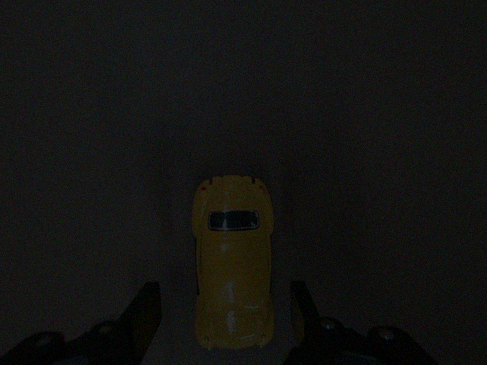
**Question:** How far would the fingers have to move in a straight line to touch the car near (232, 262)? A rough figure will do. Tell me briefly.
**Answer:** The car near (232, 262) lies roughly 2cm from the fingertips.

